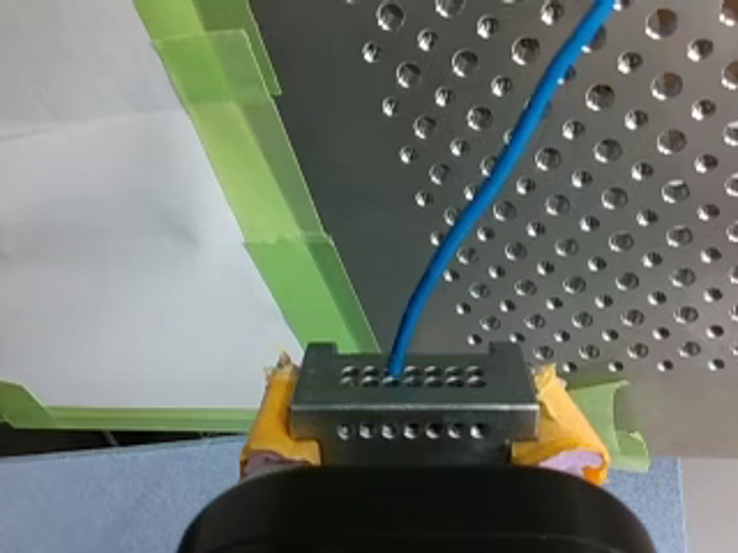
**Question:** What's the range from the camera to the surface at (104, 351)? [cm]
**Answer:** 43.1 centimetres.

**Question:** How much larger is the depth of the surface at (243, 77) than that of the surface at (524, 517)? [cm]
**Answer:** 18.2 centimetres.

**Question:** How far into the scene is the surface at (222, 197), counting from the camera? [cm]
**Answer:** 30.8 centimetres.

